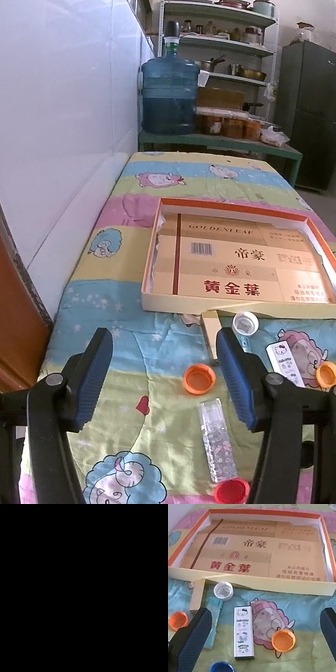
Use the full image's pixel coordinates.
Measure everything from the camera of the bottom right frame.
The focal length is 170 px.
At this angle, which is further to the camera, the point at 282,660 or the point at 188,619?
the point at 188,619

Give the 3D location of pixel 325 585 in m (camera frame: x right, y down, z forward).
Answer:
(0.110, -0.001, 0.247)

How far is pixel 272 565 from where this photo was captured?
31.4 centimetres

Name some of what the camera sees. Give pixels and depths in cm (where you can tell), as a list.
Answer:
- larger orange cap (283, 640): 22.2 cm
- white Hello Kitty box (244, 632): 22.8 cm
- light blue box (213, 624)
- shallow orange-rimmed box tray (329, 588): 24.8 cm
- white cap (223, 591): 27.8 cm
- small orange cap (178, 620): 25.0 cm

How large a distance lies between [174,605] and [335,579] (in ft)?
0.874

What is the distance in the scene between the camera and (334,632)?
86mm

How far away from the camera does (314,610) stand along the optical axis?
0.250 m

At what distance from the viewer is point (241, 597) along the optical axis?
278 mm

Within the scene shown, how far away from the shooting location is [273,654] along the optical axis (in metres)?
0.215

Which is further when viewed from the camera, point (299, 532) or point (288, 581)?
point (299, 532)

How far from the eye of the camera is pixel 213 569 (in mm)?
320

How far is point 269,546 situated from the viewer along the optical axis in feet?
1.130

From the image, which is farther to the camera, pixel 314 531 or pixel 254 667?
pixel 314 531

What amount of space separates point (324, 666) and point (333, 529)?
338 millimetres

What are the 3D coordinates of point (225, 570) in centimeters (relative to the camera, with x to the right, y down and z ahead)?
(-4.8, -3.1, 31.6)

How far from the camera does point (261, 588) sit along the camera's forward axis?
0.278 metres

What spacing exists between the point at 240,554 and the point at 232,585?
0.272 feet
